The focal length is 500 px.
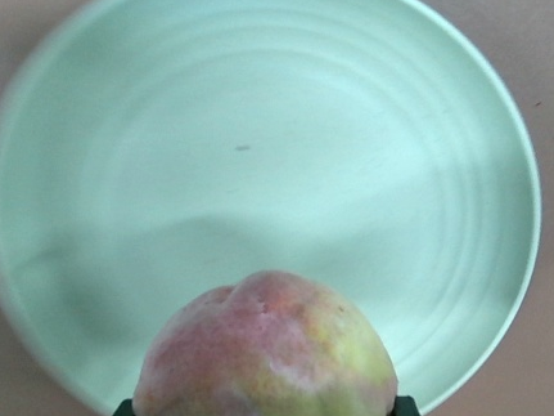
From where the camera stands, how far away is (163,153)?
217 millimetres

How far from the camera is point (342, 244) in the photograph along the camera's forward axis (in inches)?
9.09

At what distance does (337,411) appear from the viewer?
124 millimetres

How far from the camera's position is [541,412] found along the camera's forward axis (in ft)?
0.89

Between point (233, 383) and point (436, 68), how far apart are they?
0.462ft

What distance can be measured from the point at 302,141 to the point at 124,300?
11.5cm

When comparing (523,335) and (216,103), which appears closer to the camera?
(216,103)

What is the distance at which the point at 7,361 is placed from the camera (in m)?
0.26

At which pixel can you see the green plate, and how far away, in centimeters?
(260, 116), 21.1 centimeters

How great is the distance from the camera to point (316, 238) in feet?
0.76

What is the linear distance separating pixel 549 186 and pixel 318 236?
0.356ft

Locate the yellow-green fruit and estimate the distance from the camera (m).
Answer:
(262, 406), 0.122 m

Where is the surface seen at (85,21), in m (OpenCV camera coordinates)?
(-0.071, -0.069, 0.190)

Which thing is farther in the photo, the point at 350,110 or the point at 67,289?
the point at 67,289

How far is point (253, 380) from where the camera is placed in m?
0.12

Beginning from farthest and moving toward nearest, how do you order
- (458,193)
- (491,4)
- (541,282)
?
(541,282)
(458,193)
(491,4)

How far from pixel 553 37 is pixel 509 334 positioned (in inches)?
5.74

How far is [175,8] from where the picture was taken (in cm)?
18.9

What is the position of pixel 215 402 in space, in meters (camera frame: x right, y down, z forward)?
(-0.015, 0.049, 0.124)
